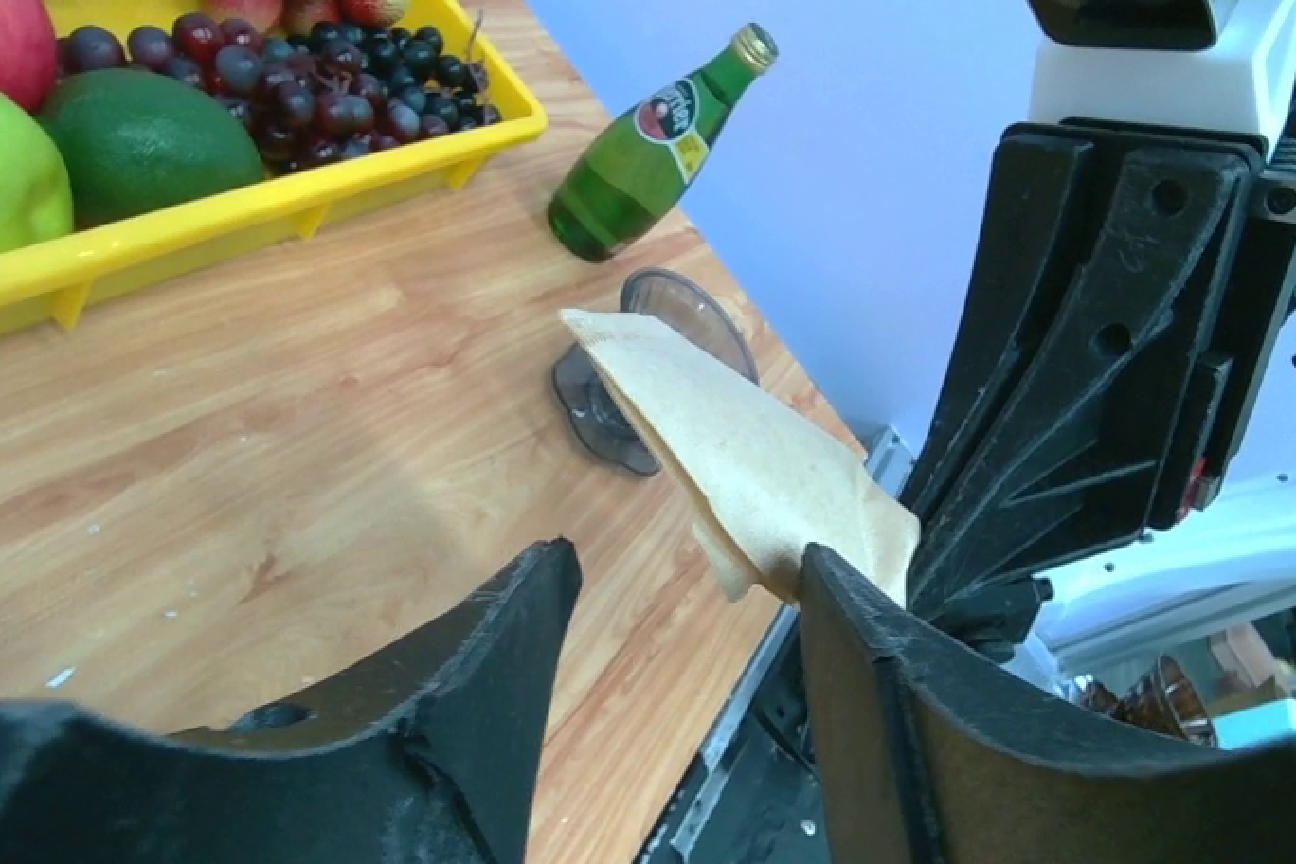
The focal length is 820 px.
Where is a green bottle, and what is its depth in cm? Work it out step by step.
Location: (633, 171)
Endpoints: (634, 108), (697, 171)
Span in the image = √((697 - 634)² + (171 - 108)²) = 89 px
Actual span ≈ 5.5 cm
Depth = focal length × actual span / span in the image = 820 × 5.5 / 89 = 50.7 cm
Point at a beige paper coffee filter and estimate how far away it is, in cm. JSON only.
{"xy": [779, 487], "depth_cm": 16.7}
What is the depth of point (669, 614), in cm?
47.5
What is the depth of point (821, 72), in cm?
69.2
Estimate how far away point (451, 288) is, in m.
0.477
